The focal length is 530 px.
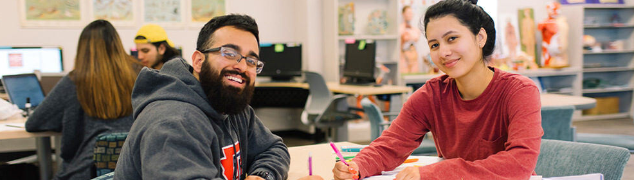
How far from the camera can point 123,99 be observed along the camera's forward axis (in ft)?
9.02

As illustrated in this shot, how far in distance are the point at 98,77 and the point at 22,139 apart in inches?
140

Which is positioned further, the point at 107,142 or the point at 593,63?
the point at 593,63

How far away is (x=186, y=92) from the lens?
1.28 m

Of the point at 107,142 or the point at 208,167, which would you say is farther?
the point at 107,142

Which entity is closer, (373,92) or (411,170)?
(411,170)

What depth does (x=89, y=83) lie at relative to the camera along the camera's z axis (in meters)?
2.68

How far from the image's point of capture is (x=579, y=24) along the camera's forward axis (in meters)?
7.60

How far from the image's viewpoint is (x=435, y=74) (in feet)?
21.8

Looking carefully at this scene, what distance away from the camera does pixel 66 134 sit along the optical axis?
2708 mm

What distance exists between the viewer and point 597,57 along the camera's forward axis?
8.29 m

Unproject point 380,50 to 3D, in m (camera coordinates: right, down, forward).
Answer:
(0.81, -0.51, 6.81)

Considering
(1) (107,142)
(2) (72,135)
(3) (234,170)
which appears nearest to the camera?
(3) (234,170)

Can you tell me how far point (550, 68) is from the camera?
7584 mm

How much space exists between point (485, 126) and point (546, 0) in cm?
733

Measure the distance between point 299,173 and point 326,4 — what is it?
4.84 metres

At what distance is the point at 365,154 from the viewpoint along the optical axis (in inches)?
61.0

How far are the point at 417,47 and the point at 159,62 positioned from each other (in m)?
4.23

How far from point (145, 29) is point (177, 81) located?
2.57m

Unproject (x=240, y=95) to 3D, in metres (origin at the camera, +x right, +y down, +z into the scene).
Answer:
(-0.20, 0.01, 1.38)

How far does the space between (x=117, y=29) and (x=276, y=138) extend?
463 cm

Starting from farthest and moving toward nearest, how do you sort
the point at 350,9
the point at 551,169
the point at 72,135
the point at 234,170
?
the point at 350,9 → the point at 72,135 → the point at 551,169 → the point at 234,170

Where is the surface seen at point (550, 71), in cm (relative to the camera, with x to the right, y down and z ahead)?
(328, -27, 749)
